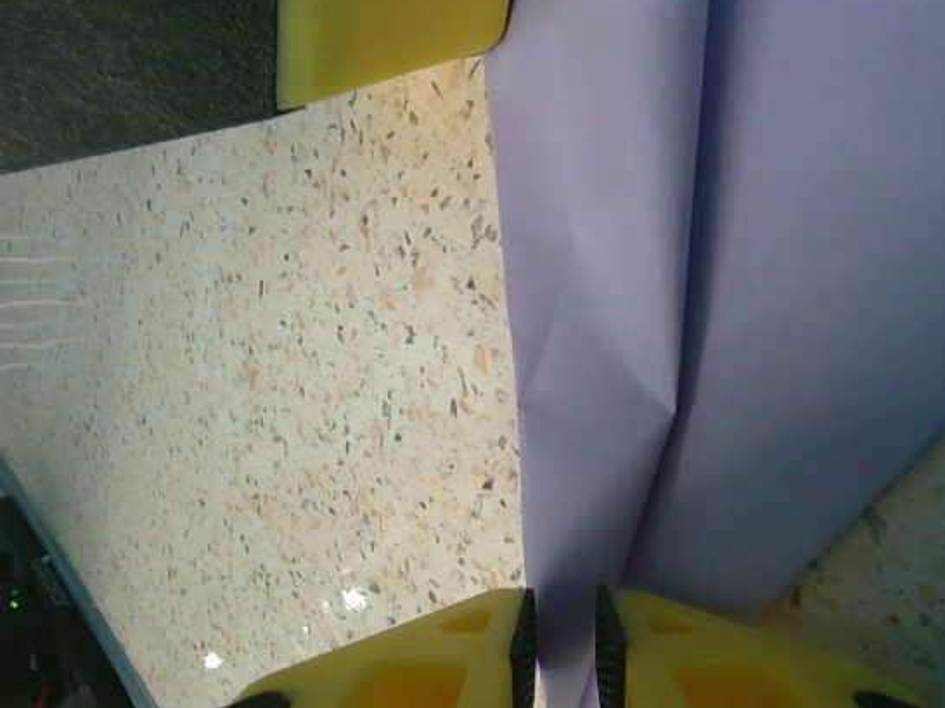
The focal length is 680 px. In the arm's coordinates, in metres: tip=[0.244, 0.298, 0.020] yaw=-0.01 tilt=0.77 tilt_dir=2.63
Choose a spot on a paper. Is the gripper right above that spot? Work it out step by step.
Paper: pixel (802, 177)
Where the gripper would land: (595, 605)
Gap right in the image ≈ 0.026 m
Gap up in the image ≈ 0.057 m
Image right, in the arm's axes = (cos(yaw), sin(yaw)) = (cos(-0.01), sin(-0.01)) = (1.000, -0.010)
Image up, in the arm's axes = (-sin(yaw), cos(yaw)) = (0.010, 1.000)
Move = gap right × image right + gap up × image up = 0.026 × (1.000, -0.010) + 0.057 × (0.010, 1.000) = (0.027, 0.057) m
New position = tip + move = (0.244, 0.298) + (0.027, 0.057) = (0.271, 0.355) m
Length of the move = √(0.027² + 0.057²) = 0.063 m
Lined up (within 0.02 m)? 0.063 ≥ 0.02, so no
